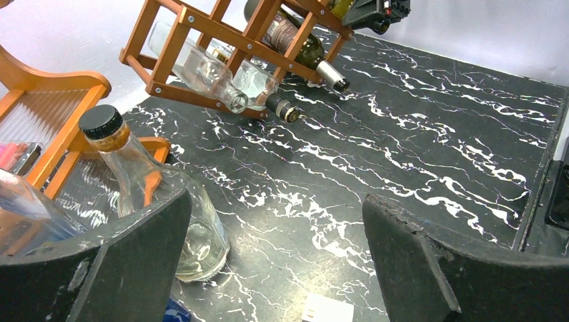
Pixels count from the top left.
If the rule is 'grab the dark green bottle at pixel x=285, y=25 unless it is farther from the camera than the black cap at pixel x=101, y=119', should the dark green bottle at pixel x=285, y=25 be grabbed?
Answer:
no
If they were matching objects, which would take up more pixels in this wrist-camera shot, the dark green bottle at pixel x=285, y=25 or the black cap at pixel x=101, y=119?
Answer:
the black cap
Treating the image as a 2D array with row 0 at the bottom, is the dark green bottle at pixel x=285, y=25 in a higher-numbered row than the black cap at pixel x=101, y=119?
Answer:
yes
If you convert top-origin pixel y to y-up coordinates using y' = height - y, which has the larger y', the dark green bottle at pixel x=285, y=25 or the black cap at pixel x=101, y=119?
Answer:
the dark green bottle
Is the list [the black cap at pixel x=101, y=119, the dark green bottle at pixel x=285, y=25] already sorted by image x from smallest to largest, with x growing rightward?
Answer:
yes
